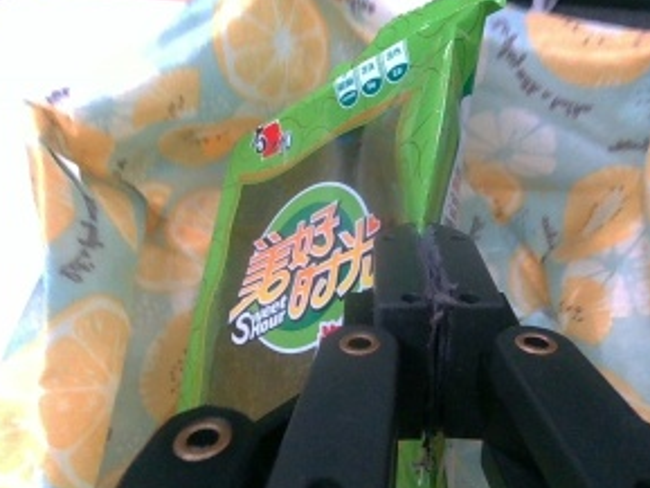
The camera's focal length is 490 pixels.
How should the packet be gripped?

Gently, without crushing or tearing it.

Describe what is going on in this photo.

A black gripper is closed on or right beside a green packet with a dark middle panel and a round logo with Chinese characters. Behind it is a pale blue cloth printed with orange and yellow fruit and some dark lettering.

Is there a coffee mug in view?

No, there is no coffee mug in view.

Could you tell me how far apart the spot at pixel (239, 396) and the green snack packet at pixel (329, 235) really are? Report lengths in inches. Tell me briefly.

Best guess: 2.3 inches.

